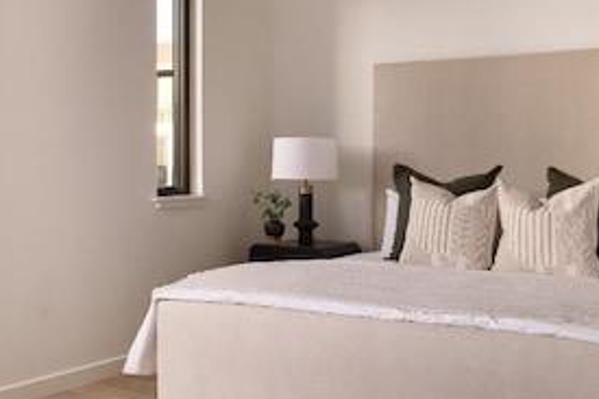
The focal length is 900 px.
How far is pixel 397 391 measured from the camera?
9.41 ft

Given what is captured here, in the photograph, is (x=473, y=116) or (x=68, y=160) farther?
(x=473, y=116)

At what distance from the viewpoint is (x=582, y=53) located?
4646mm

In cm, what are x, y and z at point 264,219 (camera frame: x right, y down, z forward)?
(-21, 12, 535)

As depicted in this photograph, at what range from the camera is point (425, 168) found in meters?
4.98

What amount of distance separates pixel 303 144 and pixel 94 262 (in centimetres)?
138

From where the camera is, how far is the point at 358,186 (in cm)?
527

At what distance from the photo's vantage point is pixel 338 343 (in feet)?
9.71

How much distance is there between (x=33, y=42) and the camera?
12.2ft

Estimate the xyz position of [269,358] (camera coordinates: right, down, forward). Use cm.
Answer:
(-11, 54, 307)

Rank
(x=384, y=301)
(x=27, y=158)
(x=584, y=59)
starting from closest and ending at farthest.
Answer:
1. (x=384, y=301)
2. (x=27, y=158)
3. (x=584, y=59)

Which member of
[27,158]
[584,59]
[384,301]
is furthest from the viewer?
[584,59]

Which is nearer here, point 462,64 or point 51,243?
point 51,243

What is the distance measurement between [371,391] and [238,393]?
0.49 m

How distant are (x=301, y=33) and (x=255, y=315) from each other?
2693 millimetres

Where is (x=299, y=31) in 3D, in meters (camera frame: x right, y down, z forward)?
(-0.01, -1.01, 5.43)

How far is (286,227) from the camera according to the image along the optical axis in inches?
217

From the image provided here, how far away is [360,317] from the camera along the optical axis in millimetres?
2951

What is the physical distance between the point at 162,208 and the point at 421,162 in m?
1.44

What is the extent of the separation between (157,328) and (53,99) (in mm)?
1177

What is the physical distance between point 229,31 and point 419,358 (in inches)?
111

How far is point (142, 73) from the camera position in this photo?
439 centimetres

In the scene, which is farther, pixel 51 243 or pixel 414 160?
pixel 414 160
